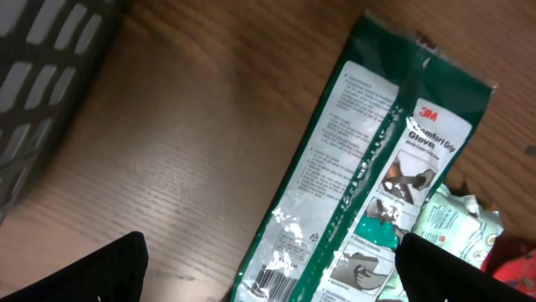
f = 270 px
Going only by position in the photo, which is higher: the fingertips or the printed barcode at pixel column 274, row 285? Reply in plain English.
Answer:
In the photo, the fingertips appear higher than the printed barcode at pixel column 274, row 285.
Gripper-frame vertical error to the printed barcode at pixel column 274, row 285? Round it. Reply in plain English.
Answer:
For the arm to point straight at the printed barcode at pixel column 274, row 285, its up/down shift in gripper coordinates is 0.15 m down.
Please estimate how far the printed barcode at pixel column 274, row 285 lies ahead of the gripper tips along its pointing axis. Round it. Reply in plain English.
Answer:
Along where the gripper points, the separation between its tips and the printed barcode at pixel column 274, row 285 is 0.10 m.
